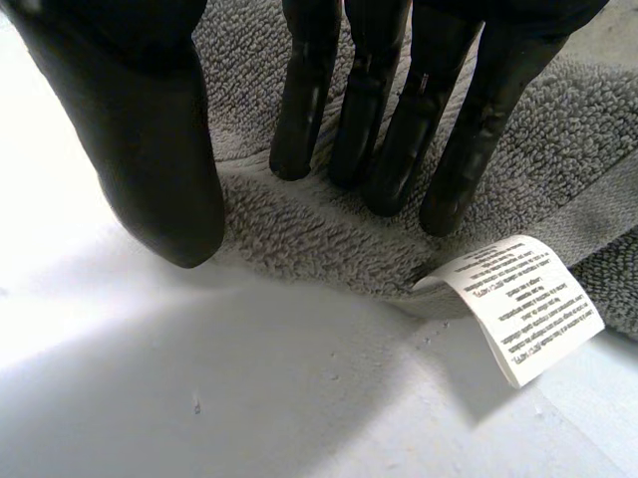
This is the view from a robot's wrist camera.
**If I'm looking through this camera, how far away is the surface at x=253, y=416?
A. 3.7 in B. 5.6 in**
A

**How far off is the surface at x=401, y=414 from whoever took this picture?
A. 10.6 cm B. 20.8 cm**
A

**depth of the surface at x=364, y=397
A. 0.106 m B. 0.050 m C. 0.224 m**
A

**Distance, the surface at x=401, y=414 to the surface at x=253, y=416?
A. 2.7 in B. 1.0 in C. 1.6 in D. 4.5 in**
C

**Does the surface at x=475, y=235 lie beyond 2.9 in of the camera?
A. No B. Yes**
B

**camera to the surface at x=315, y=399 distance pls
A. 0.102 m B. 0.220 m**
A

